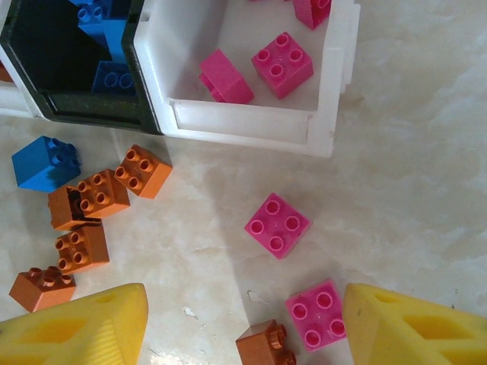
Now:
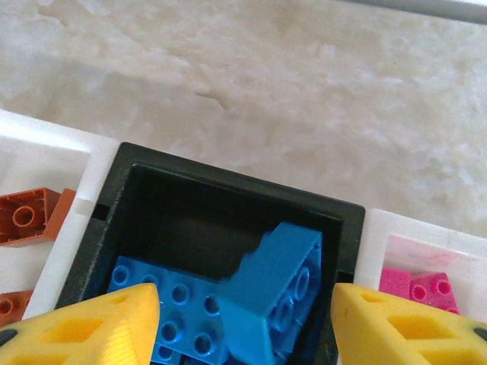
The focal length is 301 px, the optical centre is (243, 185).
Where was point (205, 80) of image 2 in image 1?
out of view
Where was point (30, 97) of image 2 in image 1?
out of view
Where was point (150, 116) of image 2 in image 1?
out of view
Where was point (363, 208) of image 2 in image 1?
out of view
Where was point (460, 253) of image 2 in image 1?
out of view
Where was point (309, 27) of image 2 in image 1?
out of view
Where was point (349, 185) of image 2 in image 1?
out of view
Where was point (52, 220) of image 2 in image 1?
out of view
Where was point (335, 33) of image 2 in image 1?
out of view
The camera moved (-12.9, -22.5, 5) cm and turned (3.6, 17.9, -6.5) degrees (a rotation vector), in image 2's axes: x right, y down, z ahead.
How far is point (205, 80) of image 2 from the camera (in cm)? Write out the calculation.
Same point in image 1: out of view, so can't triangulate
Depth ≈ 24.0 cm
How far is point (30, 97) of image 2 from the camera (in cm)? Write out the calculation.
Same point in image 1: out of view, so can't triangulate
Depth ≈ 23.3 cm
